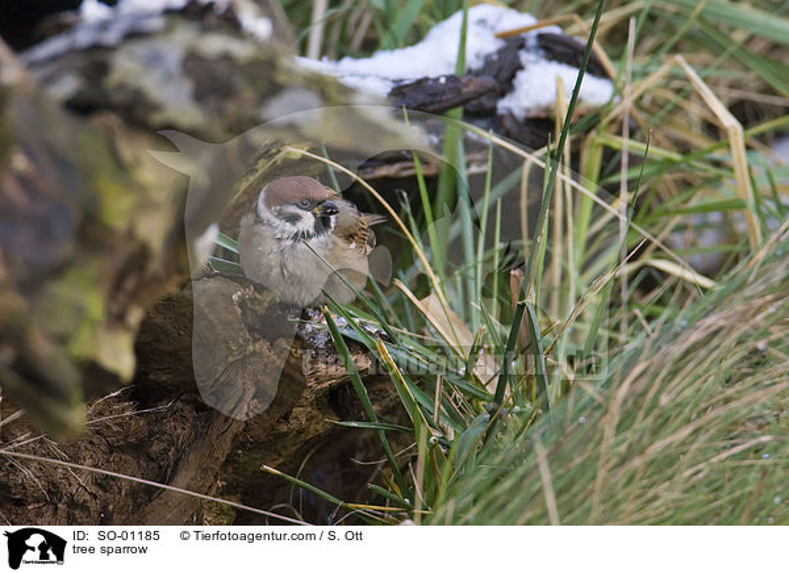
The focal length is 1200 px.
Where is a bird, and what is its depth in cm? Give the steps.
Pixel: (307, 242)
Edges: (245, 216), (368, 271)
Size in pixels = √((368 - 245)² + (271 - 216)²) = 135 px
True size ≈ 5.6 cm
Distance from the camera = focal length × true size / size in pixels = 1200 × 5.6 / 135 = 49.8 cm
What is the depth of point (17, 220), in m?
0.372
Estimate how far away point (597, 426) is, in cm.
43.8
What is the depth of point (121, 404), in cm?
50.6
